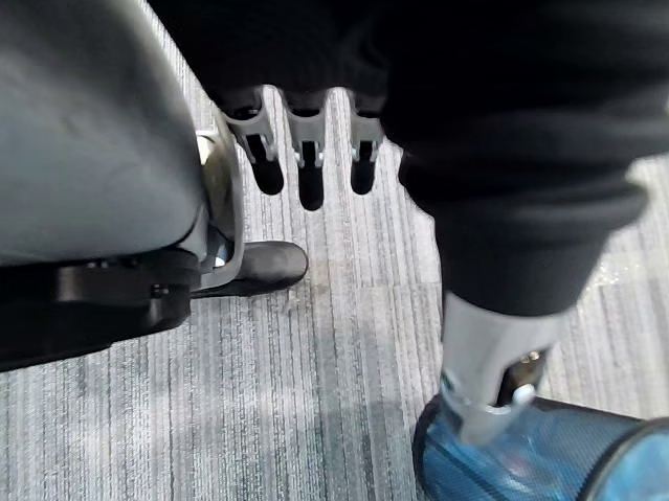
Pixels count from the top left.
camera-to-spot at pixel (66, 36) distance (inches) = 1.9
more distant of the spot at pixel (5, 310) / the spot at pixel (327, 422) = spot at pixel (327, 422)
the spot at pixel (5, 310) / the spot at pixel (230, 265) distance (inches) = 4.1
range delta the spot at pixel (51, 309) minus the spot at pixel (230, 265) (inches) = -3.8
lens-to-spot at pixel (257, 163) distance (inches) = 6.2
